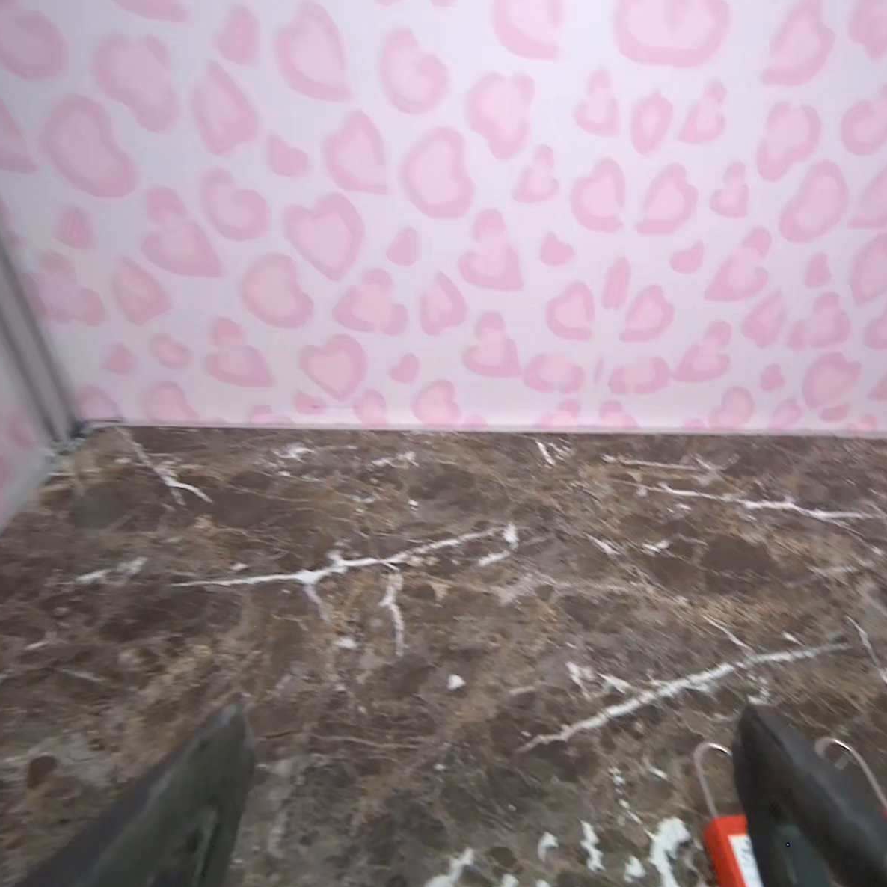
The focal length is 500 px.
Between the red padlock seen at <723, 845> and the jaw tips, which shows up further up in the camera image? The jaw tips.
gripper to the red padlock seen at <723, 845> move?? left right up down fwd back Right 128 mm / down 207 mm / forward 86 mm.
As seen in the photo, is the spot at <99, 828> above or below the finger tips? Below.
